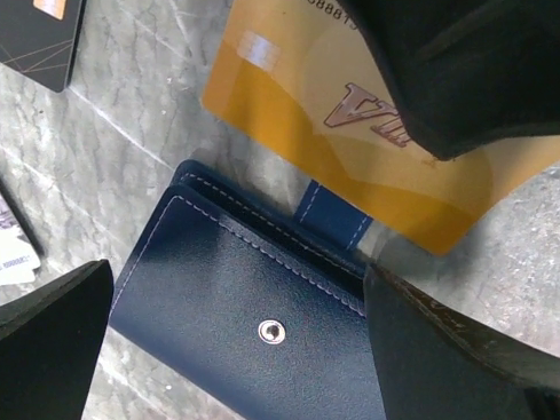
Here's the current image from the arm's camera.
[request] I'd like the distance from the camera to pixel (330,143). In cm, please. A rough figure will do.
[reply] 14 centimeters
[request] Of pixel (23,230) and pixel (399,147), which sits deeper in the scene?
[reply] pixel (23,230)
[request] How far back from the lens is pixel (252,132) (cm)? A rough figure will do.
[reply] 15 centimeters
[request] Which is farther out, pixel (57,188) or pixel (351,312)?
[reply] pixel (57,188)
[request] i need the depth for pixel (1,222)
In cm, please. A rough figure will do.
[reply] 19 centimeters
